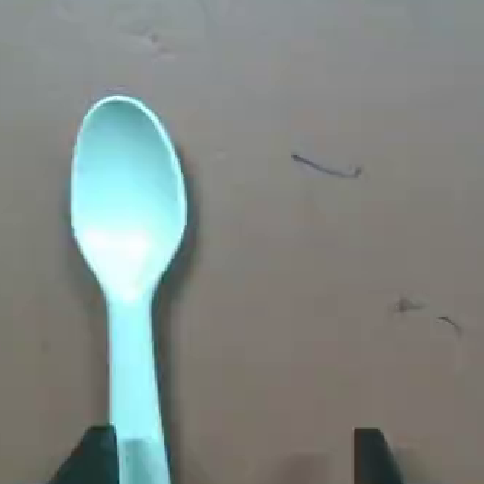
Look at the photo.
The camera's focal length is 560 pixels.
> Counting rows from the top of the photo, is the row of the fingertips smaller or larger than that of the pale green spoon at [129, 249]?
Larger.
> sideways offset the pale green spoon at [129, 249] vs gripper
3.0 centimeters left.
